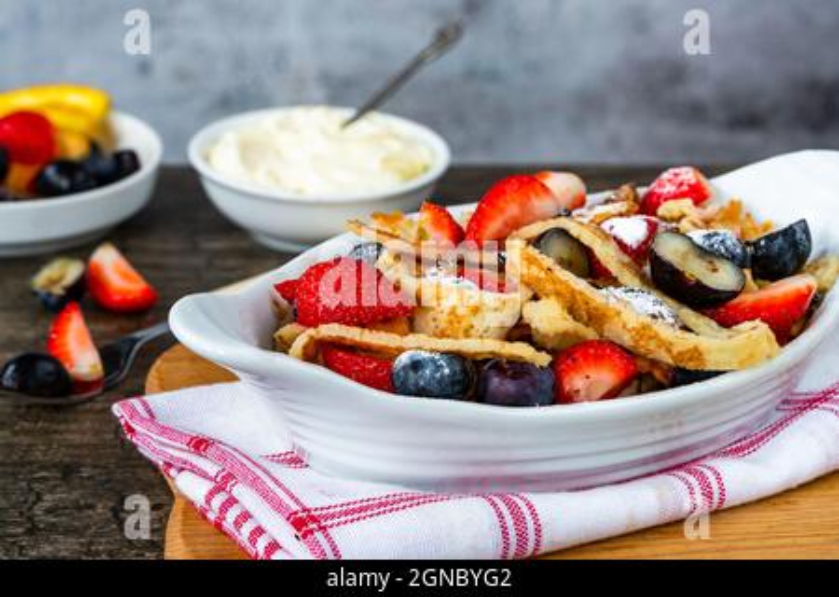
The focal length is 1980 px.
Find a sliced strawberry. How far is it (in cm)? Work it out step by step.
Location: (347, 295)
Edges: (297, 291), (411, 299)
Size in the image = √((411 − 297)² + (299 − 291)²) = 114 px
Actual size ≈ 3.5 cm
Distance = focal length × actual size / size in the image = 1980 × 3.5 / 114 = 60.8 cm
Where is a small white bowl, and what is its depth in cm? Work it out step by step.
Location: (306, 209)
Edges: (207, 194), (433, 187)
Size in the image = √((433 − 207)² + (194 − 187)²) = 226 px
Actual size ≈ 9.4 cm
Distance = focal length × actual size / size in the image = 1980 × 9.4 / 226 = 82.4 cm
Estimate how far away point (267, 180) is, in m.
0.839
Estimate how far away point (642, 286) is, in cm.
61.8
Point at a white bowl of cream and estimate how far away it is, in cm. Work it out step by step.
Location: (314, 170)
Edges: (200, 176), (448, 163)
Size in the image = √((448 − 200)² + (176 − 163)²) = 248 px
Actual size ≈ 10.6 cm
Distance = focal length × actual size / size in the image = 1980 × 10.6 / 248 = 84.6 cm
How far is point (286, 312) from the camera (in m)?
0.628
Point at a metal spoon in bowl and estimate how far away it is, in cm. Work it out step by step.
Location: (411, 69)
Edges: (342, 127), (461, 25)
Size in the image = √((461 − 342)² + (127 − 25)²) = 157 px
Actual size ≈ 6.9 cm
Distance = focal length × actual size / size in the image = 1980 × 6.9 / 157 = 87.0 cm
